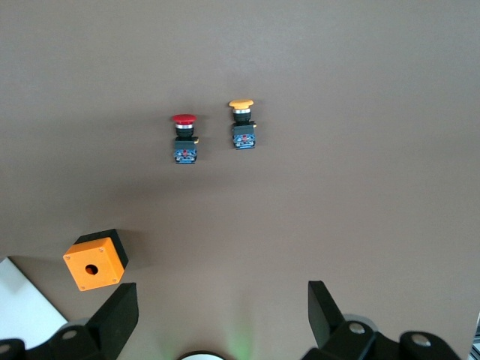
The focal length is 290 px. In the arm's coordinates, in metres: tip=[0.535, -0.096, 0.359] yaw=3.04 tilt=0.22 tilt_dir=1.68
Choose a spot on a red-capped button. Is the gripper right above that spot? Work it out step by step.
Red-capped button: at (182, 119)
Where the gripper would land: (223, 148)
Gap right in the picture: about -0.063 m
Gap up in the picture: about 0.055 m
Picture right, in the arm's axes = (cos(yaw), sin(yaw)) = (cos(3.04), sin(3.04)) = (-0.995, 0.101)
Picture up, in the arm's axes = (-sin(yaw), cos(yaw)) = (-0.101, -0.995)
Move = gap right * picture right + gap up * picture up = -0.063 * (-0.995, 0.101) + 0.055 * (-0.101, -0.995) = (0.057, -0.061) m
Goal = tip + move = (0.535, -0.096) + (0.057, -0.061) = (0.592, -0.157) m
Distance to move = sqrt(0.057^2 + (-0.061)^2) = 0.083 m
Lined up (within 0.02 m)? 0.083 >= 0.02, so no
